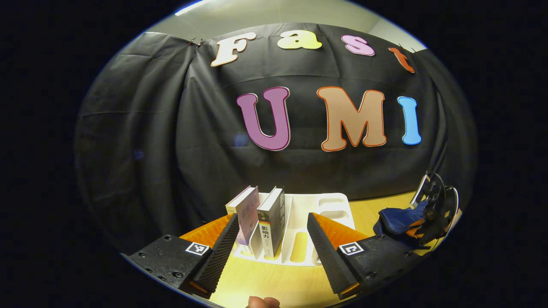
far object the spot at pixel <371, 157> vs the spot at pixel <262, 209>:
The spot at pixel <371, 157>
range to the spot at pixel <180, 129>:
22in
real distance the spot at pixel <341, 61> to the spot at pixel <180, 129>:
35in
